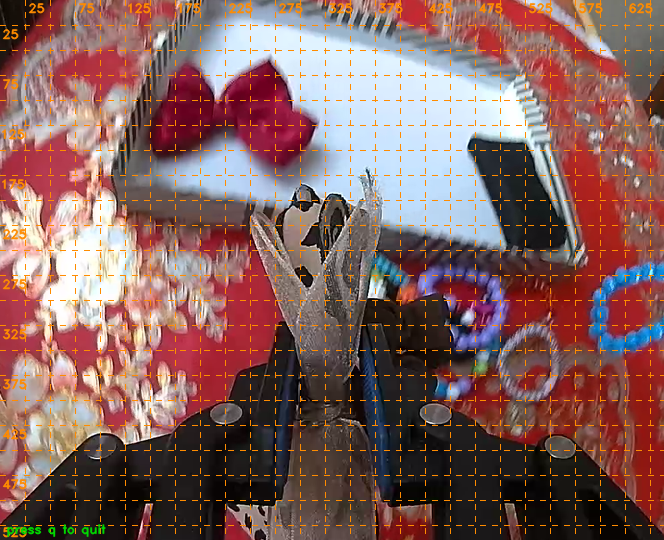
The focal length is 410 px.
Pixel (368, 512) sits ten centimetres from the camera.
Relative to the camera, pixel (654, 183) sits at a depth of forty-five centimetres.
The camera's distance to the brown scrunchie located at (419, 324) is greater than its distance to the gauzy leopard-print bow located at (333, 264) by four centimetres.
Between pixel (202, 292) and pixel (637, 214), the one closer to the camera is pixel (202, 292).
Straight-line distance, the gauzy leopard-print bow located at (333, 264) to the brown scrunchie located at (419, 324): five centimetres.
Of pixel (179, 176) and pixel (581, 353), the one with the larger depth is pixel (581, 353).
